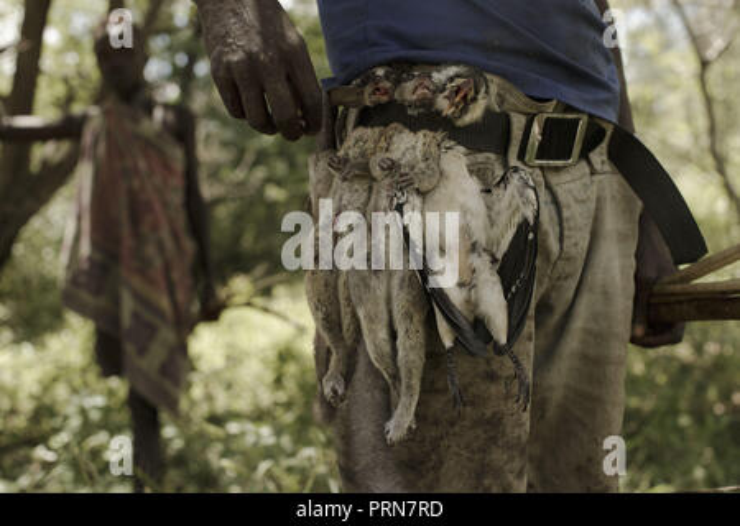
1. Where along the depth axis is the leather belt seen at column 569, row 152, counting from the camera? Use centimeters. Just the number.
138.2
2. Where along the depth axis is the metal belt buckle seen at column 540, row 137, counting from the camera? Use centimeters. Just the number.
133.9
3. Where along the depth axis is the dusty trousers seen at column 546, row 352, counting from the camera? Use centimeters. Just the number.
146.6
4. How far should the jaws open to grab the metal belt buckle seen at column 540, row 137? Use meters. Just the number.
0.059
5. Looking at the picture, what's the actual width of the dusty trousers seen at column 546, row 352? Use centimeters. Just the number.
38.5
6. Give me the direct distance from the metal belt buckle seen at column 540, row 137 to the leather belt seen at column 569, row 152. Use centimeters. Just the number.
5.7
